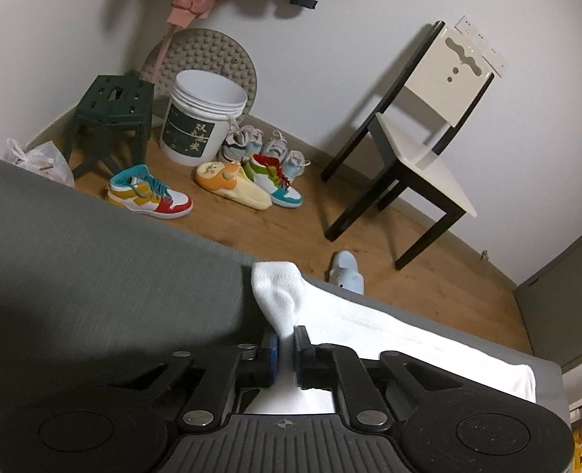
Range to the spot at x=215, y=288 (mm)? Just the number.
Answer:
151
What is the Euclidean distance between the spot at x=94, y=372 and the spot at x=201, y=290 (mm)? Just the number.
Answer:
68
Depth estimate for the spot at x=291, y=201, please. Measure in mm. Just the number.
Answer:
1015
